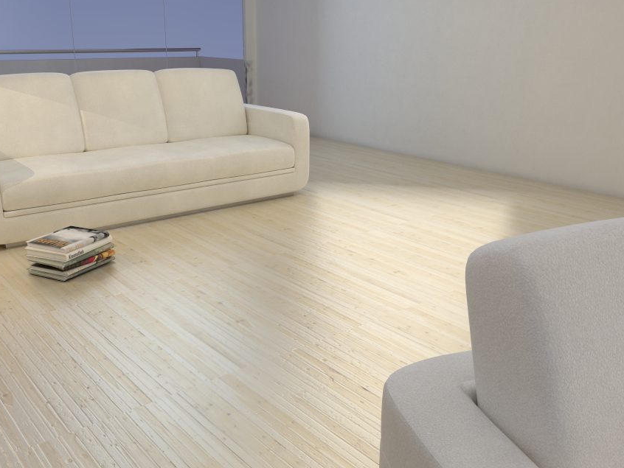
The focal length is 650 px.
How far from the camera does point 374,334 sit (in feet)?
8.29

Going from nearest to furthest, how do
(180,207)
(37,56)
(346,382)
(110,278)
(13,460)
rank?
(13,460) < (346,382) < (110,278) < (180,207) < (37,56)

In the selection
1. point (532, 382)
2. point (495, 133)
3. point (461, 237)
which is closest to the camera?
point (532, 382)

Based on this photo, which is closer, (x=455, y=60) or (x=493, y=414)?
(x=493, y=414)

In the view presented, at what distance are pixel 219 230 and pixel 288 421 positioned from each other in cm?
199

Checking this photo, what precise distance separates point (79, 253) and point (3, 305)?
418 mm

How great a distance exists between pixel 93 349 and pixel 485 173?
3823 millimetres

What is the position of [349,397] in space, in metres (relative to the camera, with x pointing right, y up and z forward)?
(0.12, -0.52, 2.10)

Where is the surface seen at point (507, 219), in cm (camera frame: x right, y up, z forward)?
(122, 9, 407)

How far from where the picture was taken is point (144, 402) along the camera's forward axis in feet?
6.79

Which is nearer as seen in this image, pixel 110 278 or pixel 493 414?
pixel 493 414

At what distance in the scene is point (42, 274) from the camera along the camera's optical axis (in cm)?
310

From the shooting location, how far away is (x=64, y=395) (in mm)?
2111

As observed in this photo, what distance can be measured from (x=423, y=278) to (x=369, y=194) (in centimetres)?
166

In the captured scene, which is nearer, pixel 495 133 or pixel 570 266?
pixel 570 266

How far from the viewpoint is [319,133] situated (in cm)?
711

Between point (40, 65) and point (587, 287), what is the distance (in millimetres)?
6437

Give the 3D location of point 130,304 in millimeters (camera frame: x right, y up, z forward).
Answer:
(-773, -298, 2802)

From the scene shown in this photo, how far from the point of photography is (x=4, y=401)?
2078 mm

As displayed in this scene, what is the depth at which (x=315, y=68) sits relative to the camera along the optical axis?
6.96m

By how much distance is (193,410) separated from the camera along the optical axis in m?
2.03

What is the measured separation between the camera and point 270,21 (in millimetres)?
7425

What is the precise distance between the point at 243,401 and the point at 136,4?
5.75m
